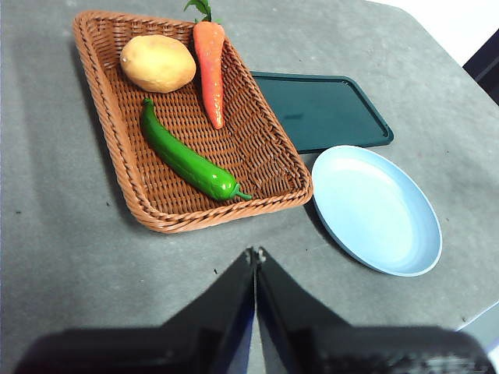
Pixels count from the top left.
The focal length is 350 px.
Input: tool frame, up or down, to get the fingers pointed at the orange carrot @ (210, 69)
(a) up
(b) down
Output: a
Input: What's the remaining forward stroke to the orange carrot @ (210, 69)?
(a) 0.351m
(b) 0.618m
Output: a
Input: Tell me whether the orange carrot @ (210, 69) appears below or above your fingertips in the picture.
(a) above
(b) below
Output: a
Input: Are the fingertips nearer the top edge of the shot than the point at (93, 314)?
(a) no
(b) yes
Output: b
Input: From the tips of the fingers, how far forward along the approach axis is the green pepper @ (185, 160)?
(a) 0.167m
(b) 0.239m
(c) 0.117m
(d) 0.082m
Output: b
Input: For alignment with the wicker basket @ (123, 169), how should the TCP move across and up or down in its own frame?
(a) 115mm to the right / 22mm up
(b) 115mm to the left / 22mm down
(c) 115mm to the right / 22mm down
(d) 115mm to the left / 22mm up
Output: b
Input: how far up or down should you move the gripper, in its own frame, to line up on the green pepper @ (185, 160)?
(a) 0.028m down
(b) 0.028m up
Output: a
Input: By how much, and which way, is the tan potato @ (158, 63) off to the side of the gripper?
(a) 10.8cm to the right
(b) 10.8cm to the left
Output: b
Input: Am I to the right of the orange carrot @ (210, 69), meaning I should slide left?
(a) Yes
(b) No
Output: a
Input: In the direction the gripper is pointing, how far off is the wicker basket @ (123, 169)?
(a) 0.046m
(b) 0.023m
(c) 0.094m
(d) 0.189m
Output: d
